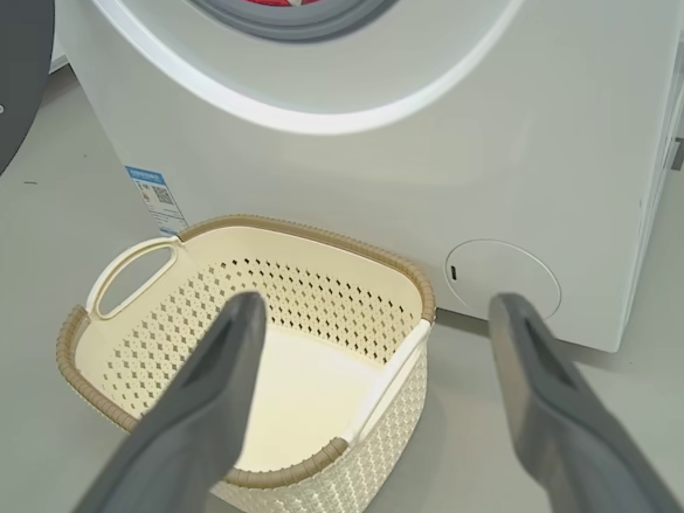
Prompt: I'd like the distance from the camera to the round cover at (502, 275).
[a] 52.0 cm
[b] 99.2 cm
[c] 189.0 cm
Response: a

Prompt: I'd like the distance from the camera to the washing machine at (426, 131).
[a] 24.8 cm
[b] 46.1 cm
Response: b

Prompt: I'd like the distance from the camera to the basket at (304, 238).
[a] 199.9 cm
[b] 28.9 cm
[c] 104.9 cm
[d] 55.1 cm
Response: d

